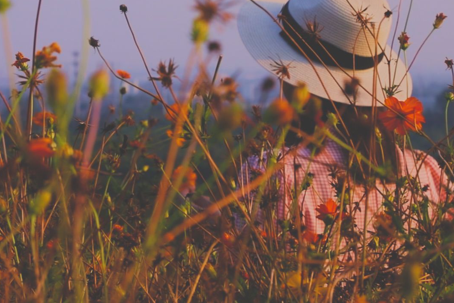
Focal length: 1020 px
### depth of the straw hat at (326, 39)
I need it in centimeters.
It's roughly 188 cm from the lens.

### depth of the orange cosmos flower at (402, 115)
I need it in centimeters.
It's roughly 136 cm from the lens.

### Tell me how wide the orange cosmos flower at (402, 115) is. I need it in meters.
0.06 m wide.

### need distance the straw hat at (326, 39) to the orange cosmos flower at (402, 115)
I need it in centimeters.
The distance is about 53 cm.

